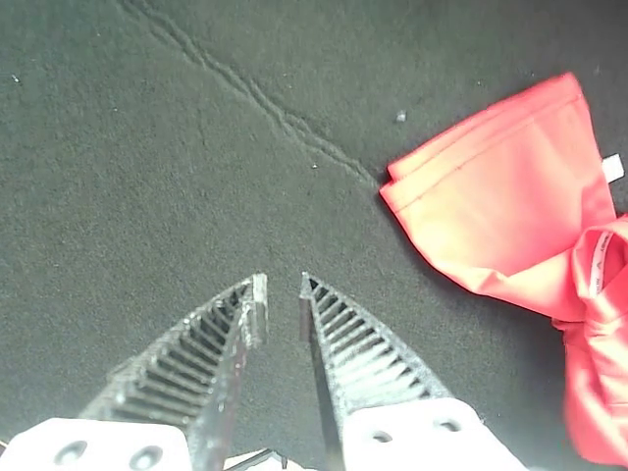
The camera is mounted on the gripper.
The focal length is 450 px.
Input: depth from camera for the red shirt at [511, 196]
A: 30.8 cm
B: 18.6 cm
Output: A
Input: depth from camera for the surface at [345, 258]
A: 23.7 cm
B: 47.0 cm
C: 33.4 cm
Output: C
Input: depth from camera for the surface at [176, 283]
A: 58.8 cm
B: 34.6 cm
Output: B
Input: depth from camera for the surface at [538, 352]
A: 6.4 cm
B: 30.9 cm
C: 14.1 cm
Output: B
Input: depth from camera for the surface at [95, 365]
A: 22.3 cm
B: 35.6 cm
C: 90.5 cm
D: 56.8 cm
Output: B
